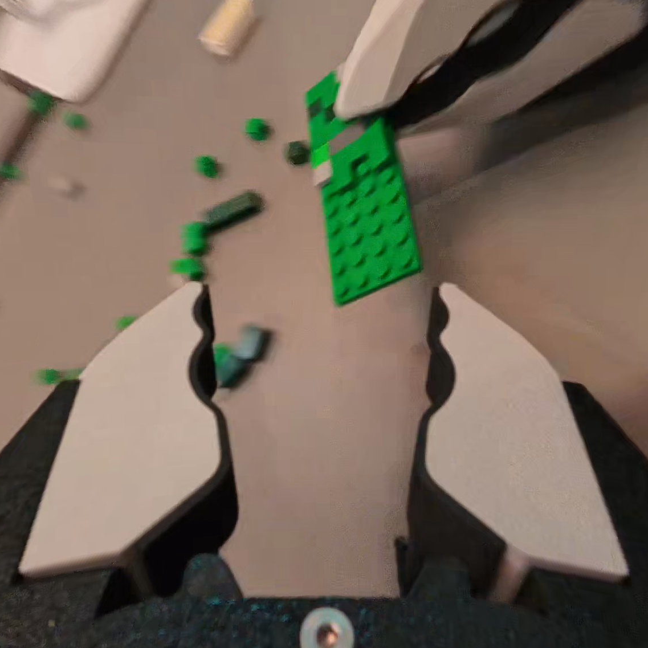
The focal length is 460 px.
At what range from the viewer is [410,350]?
0.183 m

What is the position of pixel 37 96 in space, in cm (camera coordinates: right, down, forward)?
(-21.9, -17.4, 34.5)

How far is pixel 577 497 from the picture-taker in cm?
7.0

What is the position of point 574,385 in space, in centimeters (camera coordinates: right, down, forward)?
(4.9, 1.2, 9.1)

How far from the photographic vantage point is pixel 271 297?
21.9cm

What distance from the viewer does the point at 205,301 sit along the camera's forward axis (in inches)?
4.72

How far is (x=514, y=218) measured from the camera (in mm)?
177

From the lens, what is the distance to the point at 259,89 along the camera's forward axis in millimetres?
255

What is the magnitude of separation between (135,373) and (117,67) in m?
0.318

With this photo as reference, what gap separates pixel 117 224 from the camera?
0.927 feet

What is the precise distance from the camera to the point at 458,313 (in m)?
0.111

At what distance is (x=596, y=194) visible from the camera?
0.545ft

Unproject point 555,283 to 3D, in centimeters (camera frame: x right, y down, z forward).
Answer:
(8.3, -1.5, 16.5)
